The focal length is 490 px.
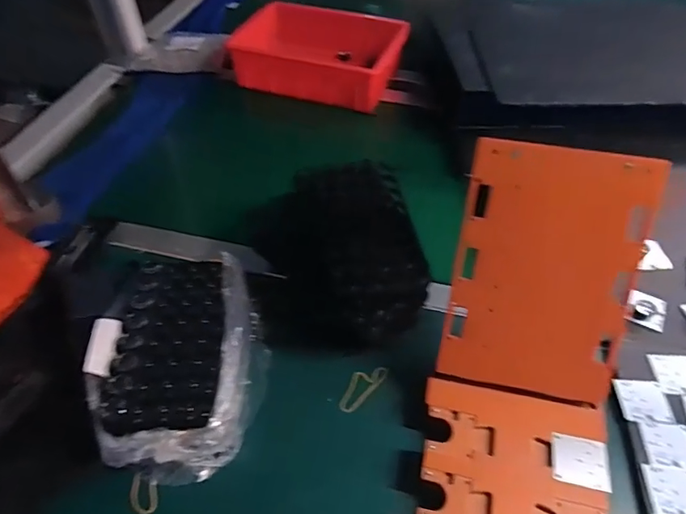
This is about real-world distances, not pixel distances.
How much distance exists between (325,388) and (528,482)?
21.9 centimetres

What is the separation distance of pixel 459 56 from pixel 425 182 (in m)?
0.223

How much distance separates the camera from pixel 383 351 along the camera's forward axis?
0.547 m

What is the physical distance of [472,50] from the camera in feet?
2.583

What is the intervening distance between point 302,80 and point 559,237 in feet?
1.847

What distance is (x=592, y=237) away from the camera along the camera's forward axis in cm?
43.4

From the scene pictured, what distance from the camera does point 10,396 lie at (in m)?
0.479

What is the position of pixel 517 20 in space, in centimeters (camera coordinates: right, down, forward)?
(31.3, -42.5, 87.1)

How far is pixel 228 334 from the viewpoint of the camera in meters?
0.495

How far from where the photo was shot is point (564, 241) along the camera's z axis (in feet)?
1.442

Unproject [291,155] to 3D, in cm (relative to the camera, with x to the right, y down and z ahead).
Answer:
(-9.5, -18.9, 90.1)

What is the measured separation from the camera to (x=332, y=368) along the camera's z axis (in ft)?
1.776

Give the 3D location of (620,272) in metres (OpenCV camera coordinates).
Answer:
(0.254, 0.014, 0.443)

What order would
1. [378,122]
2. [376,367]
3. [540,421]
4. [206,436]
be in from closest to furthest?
[206,436], [540,421], [376,367], [378,122]

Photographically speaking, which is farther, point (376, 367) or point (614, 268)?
point (376, 367)

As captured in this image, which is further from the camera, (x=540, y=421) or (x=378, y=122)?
(x=378, y=122)

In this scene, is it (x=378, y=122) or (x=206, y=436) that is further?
(x=378, y=122)

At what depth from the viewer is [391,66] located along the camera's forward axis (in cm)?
87.2

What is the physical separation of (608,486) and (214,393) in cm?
36.3

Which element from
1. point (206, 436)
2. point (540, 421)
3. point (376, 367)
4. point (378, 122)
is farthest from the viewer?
point (378, 122)

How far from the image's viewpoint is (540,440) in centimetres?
46.4

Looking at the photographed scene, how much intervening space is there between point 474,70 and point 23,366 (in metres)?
0.695

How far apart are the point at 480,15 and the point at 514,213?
571 mm
